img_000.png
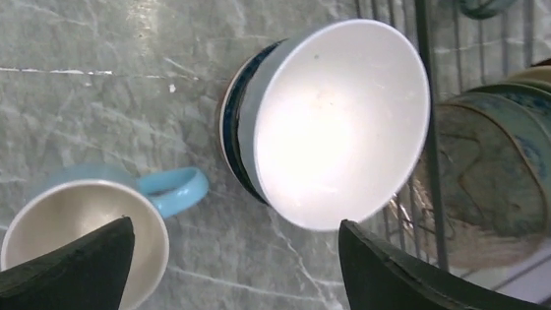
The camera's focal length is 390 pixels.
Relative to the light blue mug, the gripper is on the right.
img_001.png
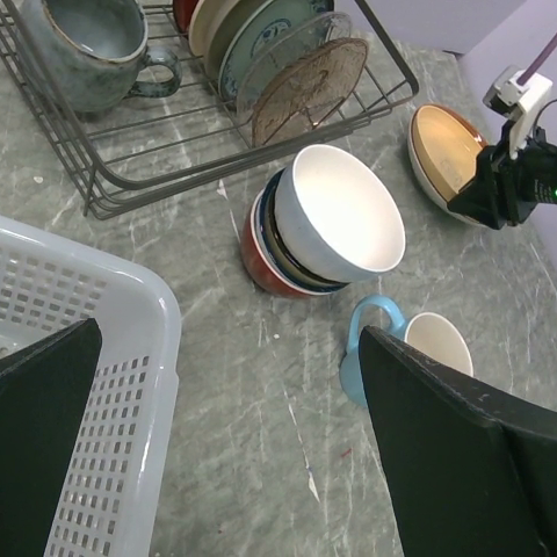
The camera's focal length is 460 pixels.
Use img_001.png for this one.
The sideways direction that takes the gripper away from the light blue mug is left.
